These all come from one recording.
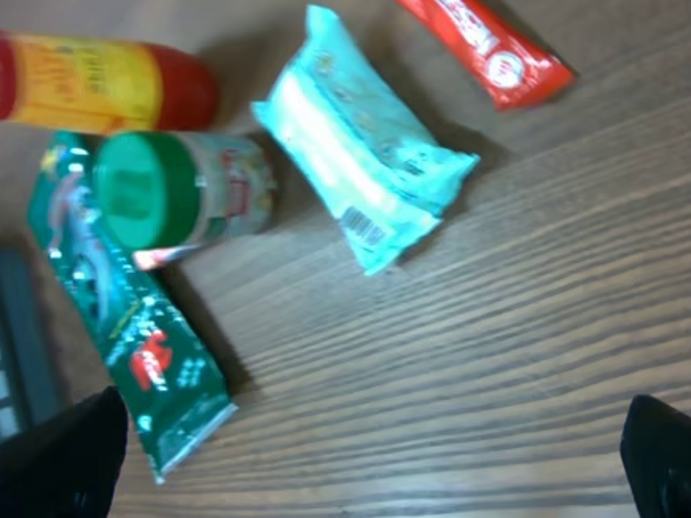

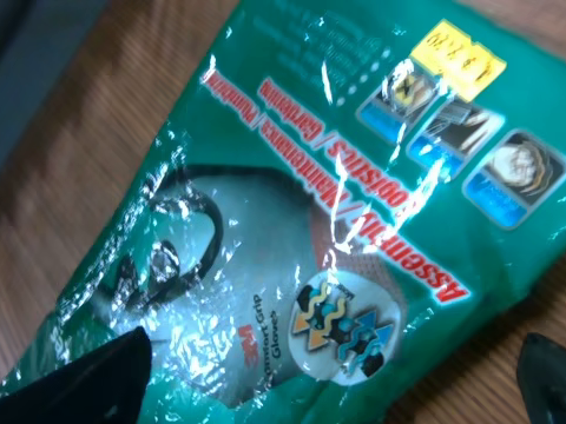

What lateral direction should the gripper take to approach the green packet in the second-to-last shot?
Left
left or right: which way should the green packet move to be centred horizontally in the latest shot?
Left
